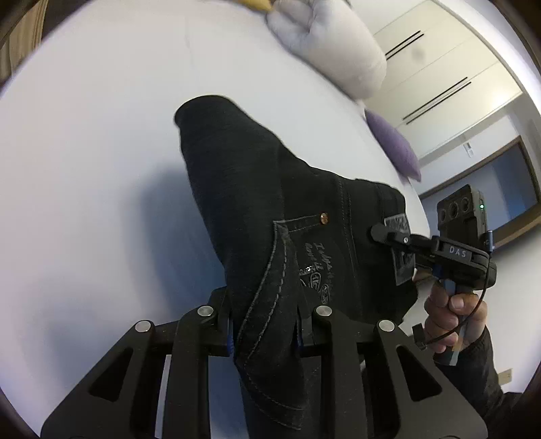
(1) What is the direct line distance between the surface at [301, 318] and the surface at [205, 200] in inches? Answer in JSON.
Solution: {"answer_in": 2.6}
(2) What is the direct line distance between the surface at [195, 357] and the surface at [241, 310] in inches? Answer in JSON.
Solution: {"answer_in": 1.1}
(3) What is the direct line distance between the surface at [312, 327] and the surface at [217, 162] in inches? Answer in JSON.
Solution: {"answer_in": 3.2}
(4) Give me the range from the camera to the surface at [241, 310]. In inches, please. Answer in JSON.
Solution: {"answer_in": 3.0}
